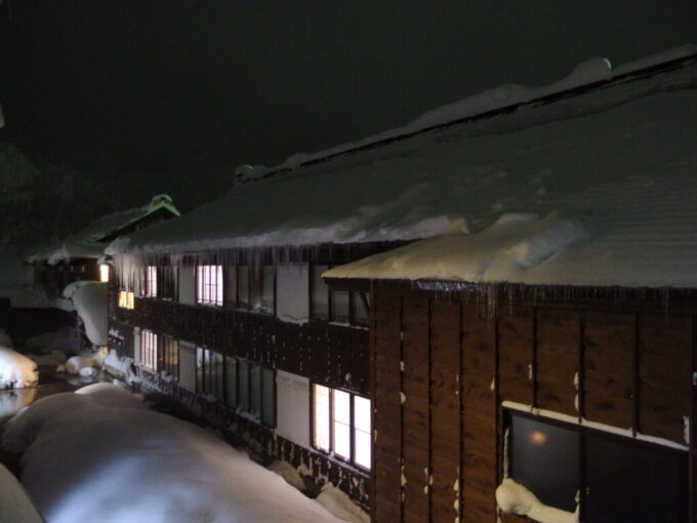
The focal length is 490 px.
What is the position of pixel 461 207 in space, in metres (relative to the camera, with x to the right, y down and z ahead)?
(1.67, -0.79, 7.16)

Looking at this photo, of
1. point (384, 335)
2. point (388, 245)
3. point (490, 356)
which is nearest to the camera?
point (490, 356)

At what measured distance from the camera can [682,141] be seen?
20.5ft

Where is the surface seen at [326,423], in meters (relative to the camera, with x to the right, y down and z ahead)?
(-0.44, 3.19, 9.61)

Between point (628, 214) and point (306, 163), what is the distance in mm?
12517

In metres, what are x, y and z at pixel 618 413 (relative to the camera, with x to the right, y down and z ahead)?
(2.34, 1.32, 4.21)

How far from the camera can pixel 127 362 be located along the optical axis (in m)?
20.1

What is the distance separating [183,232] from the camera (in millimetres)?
14484

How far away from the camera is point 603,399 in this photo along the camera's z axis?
432cm

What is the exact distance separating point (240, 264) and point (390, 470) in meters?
7.07

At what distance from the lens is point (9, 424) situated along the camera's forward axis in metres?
13.3

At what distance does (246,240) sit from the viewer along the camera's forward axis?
10.7 metres

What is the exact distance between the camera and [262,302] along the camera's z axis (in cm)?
1157

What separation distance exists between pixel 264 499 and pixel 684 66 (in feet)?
33.0

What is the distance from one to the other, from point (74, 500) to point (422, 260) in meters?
6.94

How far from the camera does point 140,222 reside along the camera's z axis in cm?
2786

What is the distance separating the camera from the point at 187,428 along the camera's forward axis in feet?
36.6

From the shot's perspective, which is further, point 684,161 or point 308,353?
point 308,353

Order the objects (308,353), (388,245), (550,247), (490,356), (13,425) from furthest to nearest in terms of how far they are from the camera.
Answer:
1. (13,425)
2. (308,353)
3. (388,245)
4. (490,356)
5. (550,247)

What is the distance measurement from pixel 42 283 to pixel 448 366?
38682 millimetres

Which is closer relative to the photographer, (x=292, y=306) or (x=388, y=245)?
(x=388, y=245)

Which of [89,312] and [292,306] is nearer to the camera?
[292,306]

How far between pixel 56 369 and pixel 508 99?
22536mm
